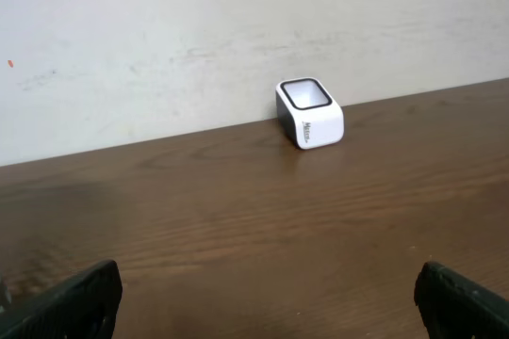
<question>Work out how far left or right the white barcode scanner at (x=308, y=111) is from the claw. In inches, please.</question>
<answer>right: 2.7</answer>
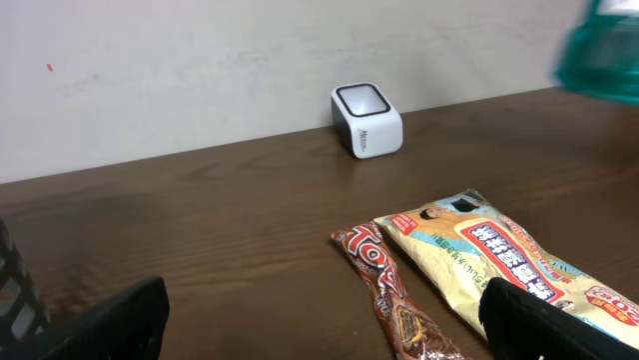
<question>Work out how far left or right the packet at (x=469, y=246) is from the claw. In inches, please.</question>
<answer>right: 5.1</answer>
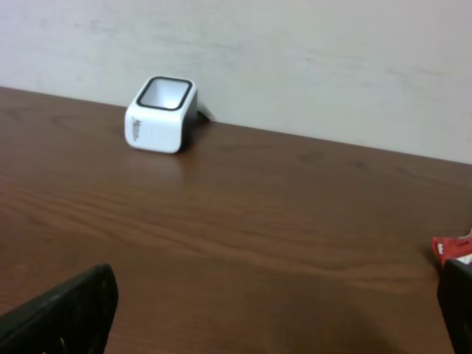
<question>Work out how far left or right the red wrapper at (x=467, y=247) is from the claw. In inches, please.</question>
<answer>right: 8.5</answer>
